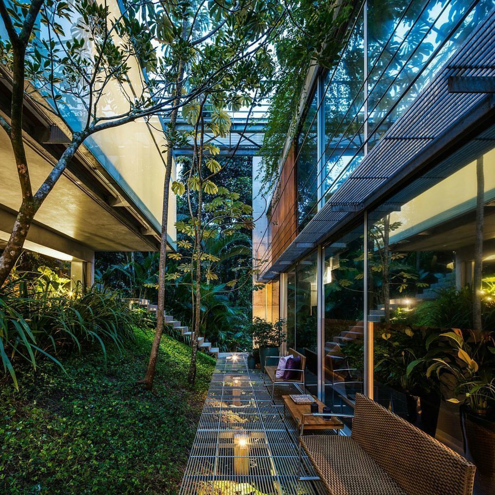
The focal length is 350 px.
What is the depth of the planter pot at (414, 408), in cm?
277.7
